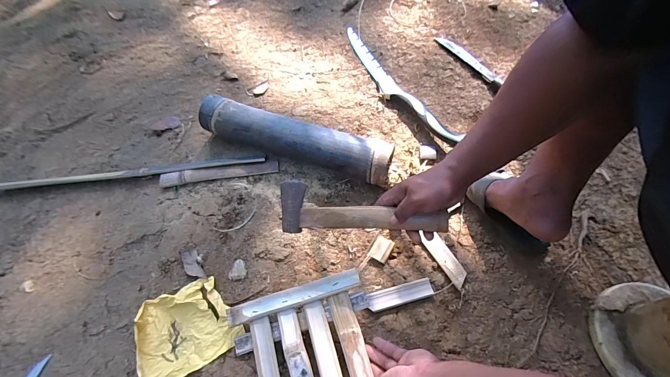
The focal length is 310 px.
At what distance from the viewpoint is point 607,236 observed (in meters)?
0.604

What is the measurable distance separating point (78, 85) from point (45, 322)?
28.80 inches

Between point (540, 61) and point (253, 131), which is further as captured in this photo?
point (253, 131)

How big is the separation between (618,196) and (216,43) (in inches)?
47.09

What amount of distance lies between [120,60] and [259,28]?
0.471 m

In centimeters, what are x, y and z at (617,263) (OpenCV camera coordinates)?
(53.6, 14.2, 57.9)

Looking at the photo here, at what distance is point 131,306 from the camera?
1.913 ft

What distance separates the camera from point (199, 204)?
692 mm

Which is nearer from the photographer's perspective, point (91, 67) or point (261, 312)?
point (261, 312)

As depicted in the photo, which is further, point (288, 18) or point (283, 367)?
point (288, 18)

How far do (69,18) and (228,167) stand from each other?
3.484 feet

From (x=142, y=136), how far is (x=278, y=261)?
0.531m

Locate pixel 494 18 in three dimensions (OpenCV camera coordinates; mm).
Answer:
(537, -575, 1030)

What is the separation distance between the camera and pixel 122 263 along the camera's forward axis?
626 millimetres

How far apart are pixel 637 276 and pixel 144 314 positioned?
0.919 metres

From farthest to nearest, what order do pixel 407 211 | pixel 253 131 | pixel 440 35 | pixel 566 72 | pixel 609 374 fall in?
1. pixel 440 35
2. pixel 253 131
3. pixel 609 374
4. pixel 407 211
5. pixel 566 72

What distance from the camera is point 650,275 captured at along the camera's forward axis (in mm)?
564

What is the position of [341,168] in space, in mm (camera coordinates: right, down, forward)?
(15, -44, 666)

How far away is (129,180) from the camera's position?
0.731m

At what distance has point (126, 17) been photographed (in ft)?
3.835

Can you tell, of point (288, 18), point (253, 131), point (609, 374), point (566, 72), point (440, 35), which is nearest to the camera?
point (566, 72)

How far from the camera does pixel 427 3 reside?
1099mm

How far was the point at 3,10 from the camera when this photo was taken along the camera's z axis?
4.348 ft
